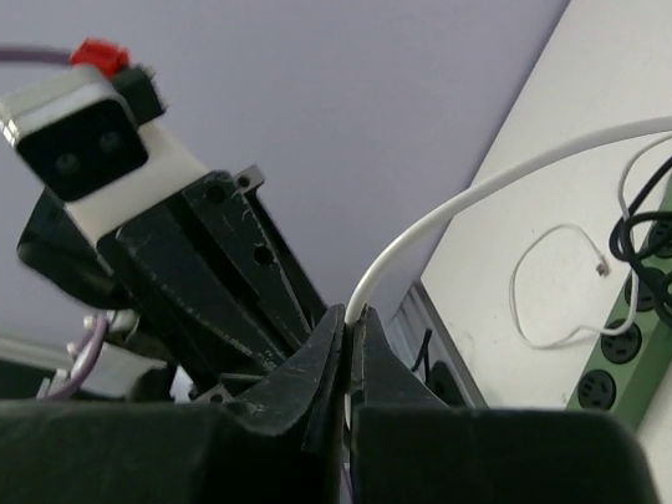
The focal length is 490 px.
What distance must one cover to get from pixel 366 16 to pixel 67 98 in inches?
21.86

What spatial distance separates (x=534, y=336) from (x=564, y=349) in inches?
1.88

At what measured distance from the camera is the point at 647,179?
1.407 feet

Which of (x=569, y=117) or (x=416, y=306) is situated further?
(x=416, y=306)

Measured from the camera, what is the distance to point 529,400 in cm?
48.2

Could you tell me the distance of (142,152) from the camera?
212mm

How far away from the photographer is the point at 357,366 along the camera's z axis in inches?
3.83

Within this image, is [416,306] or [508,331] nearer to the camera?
[508,331]

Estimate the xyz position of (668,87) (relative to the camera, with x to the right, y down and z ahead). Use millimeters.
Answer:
(316, -156, 440)

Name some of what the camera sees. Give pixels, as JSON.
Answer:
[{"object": "green power strip", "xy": [665, 331]}]

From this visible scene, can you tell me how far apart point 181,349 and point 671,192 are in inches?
14.81

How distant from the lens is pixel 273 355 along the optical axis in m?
0.182

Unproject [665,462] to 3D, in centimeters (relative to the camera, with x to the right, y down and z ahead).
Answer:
(23.6, 15.1, 33.0)

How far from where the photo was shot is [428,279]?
79.3 centimetres

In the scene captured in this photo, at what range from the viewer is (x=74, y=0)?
624 millimetres

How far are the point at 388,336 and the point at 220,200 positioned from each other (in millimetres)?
676

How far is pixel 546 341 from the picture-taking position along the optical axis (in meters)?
0.487

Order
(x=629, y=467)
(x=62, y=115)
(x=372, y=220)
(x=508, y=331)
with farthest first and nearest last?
1. (x=372, y=220)
2. (x=508, y=331)
3. (x=62, y=115)
4. (x=629, y=467)
